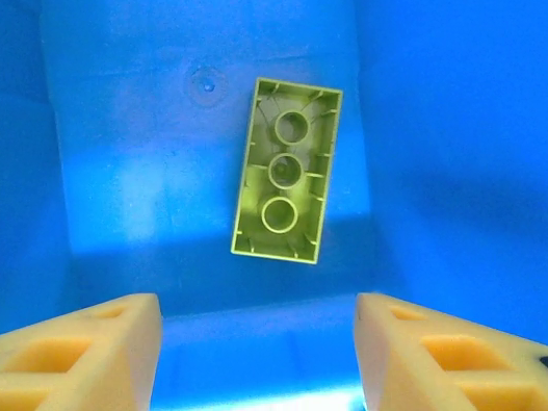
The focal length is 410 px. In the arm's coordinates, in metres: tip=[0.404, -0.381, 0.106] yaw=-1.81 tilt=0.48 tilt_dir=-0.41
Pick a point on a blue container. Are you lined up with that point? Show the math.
Blue container: pixel (93, 48)
Spot straight below the gripper: (241, 253)
Offset right in the picture ≈ -0.059 m
Offset up in the picture ≈ 0.083 m
Picture right, in the arm's axes = (cos(yaw), sin(yaw)) = (cos(-1.81), sin(-1.81)) = (-0.237, -0.972)
Picture up, in the arm's axes = (-sin(yaw), cos(yaw)) = (0.972, -0.237)
Move = offset right × picture right + offset up × picture up = -0.059 × (-0.237, -0.972) + 0.083 × (0.972, -0.237) = (0.095, 0.038) m
New position = tip + move = (0.404, -0.381) + (0.095, 0.038) = (0.499, -0.343) m
Length of the move = √(0.095² + 0.038²) = 0.102 m
Lined up (within 0.02 m)? 0.102 ≥ 0.02, so no
